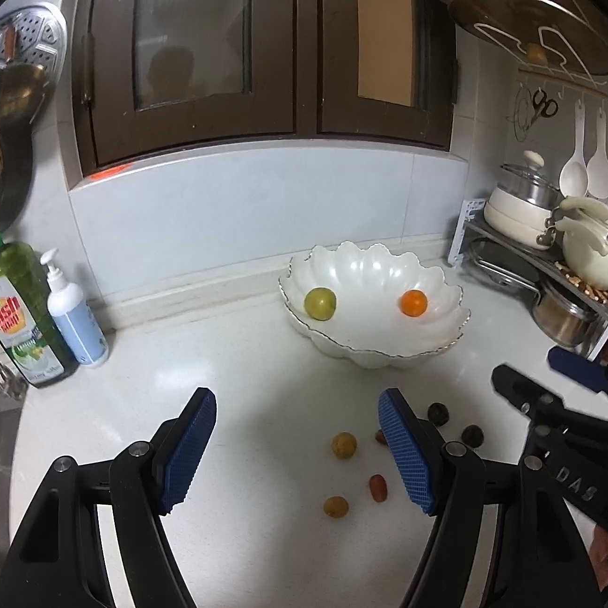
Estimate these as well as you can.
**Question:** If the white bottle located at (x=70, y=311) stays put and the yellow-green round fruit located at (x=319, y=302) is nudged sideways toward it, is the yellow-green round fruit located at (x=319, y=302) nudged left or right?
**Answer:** left

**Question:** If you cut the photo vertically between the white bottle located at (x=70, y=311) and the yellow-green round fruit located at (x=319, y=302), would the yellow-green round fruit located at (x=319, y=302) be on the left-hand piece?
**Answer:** no

